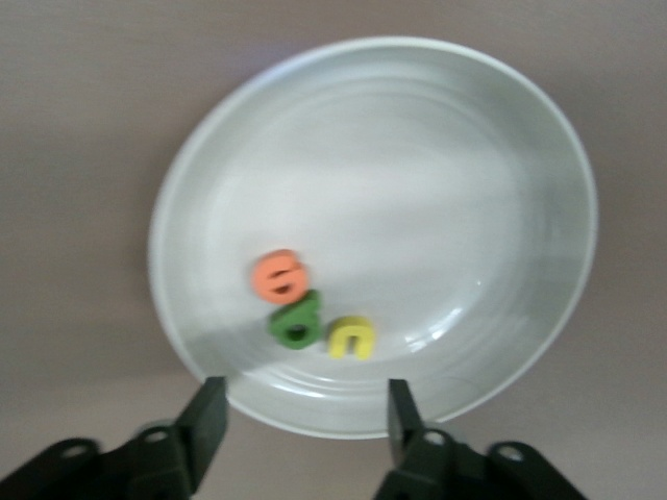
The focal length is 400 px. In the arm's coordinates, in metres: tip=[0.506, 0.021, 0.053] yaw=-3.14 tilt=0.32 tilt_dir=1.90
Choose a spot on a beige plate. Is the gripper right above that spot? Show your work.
Beige plate: at (521, 157)
Spot straight below the gripper: (304, 330)
Gap right in the image ≈ 0.101 m
Gap up in the image ≈ 0.086 m
Image right, in the arm's axes = (cos(yaw), sin(yaw)) = (cos(-3.14), sin(-3.14)) = (-1.000, -0.002)
Image up, in the arm's axes = (-sin(yaw), cos(yaw)) = (0.002, -1.000)
Move = gap right · image right + gap up · image up = 0.101 · (-1.000, -0.002) + 0.086 · (0.002, -1.000) = (-0.101, -0.086) m
Goal = tip + move = (0.506, 0.021) + (-0.101, -0.086) = (0.405, -0.065) m
Length of the move = √((-0.101)² + (-0.086)²) = 0.133 m
Lined up (within 0.02 m)? 0.133 ≥ 0.02, so no
